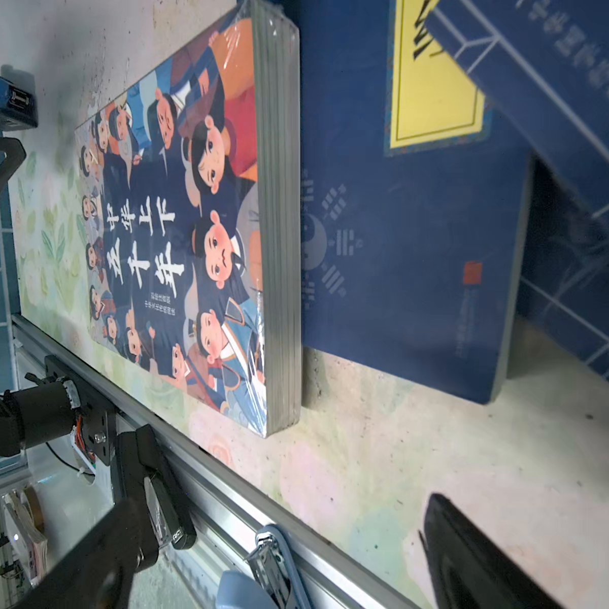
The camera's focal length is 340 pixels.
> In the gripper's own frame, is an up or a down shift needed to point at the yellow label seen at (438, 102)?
up
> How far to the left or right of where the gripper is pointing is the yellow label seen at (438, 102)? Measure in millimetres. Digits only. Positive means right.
54
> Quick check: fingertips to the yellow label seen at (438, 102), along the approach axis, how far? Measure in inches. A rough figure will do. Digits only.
3
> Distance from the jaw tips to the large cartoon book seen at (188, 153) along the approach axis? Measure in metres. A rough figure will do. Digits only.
0.13
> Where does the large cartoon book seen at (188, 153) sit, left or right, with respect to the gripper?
left
